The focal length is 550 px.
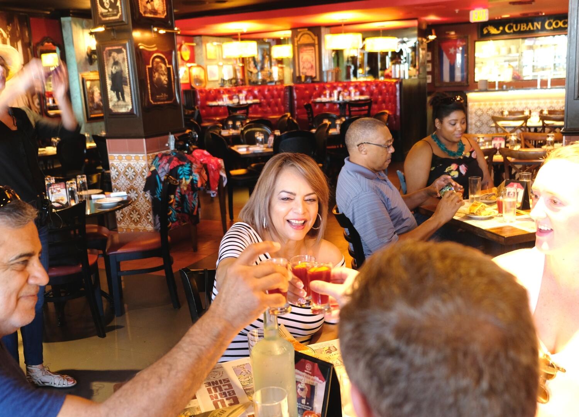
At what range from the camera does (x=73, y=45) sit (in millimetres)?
11062

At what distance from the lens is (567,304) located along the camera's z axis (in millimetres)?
1578

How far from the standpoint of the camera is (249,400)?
4.72ft

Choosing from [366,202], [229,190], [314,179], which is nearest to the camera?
[314,179]

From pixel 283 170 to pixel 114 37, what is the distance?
14.3ft

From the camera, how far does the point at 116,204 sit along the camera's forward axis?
4.37m

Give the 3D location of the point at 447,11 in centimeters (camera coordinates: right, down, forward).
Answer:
(358, -448, 1245)

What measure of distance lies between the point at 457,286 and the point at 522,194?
3.20 meters

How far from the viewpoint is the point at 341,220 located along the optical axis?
2969mm

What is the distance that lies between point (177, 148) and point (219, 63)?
10771 mm

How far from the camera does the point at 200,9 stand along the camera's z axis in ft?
39.9

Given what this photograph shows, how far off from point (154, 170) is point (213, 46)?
37.6 feet

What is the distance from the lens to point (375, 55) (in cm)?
1564

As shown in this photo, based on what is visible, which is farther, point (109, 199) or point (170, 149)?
point (170, 149)

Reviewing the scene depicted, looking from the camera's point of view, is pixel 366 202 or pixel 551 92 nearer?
pixel 366 202

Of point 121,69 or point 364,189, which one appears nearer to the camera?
point 364,189

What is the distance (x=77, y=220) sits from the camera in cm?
362

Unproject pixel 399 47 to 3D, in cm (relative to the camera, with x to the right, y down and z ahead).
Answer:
(276, -403, 1377)

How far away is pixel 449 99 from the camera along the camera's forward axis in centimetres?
439

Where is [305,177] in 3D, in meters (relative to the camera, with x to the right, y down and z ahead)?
(0.06, -0.13, 2.23)

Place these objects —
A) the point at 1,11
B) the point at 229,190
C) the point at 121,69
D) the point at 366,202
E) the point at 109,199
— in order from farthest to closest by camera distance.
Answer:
the point at 1,11, the point at 229,190, the point at 121,69, the point at 109,199, the point at 366,202

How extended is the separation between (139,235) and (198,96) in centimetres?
1019

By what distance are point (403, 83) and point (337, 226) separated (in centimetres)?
685
